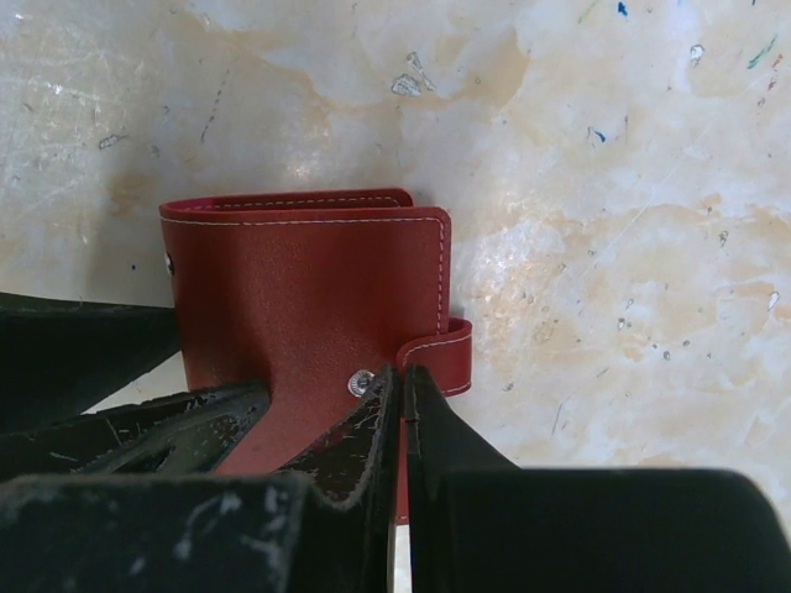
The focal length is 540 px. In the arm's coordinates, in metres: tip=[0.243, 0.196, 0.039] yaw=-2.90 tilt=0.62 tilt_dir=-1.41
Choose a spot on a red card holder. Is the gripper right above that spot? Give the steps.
Red card holder: pixel (309, 272)
Going straight down, the gripper lands at: (403, 342)
Offset right in the image ≈ -0.025 m
Offset up in the image ≈ 0.028 m
Image right, in the arm's axes = (cos(yaw), sin(yaw)) = (cos(-2.90), sin(-2.90)) = (-0.971, -0.239)
Image up, in the arm's axes = (-sin(yaw), cos(yaw)) = (0.239, -0.971)
Move = offset right · image right + offset up · image up = -0.025 · (-0.971, -0.239) + 0.028 · (0.239, -0.971) = (0.031, -0.021) m
Goal = tip + move = (0.243, 0.196) + (0.031, -0.021) = (0.274, 0.175) m
Length of the move = √(0.031² + (-0.021)²) = 0.037 m
Lined up (within 0.02 m)? 0.037 ≥ 0.02, so no
